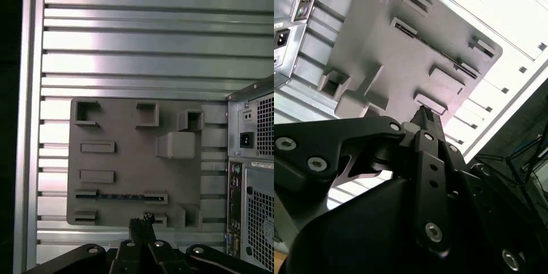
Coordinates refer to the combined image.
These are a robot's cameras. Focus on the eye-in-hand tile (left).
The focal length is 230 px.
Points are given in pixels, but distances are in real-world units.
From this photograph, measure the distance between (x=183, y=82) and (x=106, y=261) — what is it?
333 mm

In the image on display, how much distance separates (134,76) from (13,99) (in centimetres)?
100.6

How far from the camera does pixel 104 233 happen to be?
368 mm

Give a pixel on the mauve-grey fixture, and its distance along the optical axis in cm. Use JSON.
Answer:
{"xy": [127, 157], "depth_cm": 36.8}

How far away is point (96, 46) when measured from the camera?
14.97 inches

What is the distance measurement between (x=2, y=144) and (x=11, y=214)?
0.367 metres

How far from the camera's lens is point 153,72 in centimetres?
38.5

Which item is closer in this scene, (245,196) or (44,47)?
(245,196)

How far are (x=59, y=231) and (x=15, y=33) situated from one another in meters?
1.179

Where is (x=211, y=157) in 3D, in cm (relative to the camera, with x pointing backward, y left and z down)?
(-38.6, -12.4, 3.5)

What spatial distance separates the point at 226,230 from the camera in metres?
0.381

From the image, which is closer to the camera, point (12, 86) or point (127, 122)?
point (127, 122)

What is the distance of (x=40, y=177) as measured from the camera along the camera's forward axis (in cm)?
36.6

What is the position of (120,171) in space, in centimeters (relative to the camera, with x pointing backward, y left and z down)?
(-36.6, 2.7, 5.6)

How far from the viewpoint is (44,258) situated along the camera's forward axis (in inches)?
14.14

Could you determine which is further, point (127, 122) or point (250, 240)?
point (127, 122)

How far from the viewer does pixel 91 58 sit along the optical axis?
37.9 centimetres

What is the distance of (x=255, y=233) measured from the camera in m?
0.294
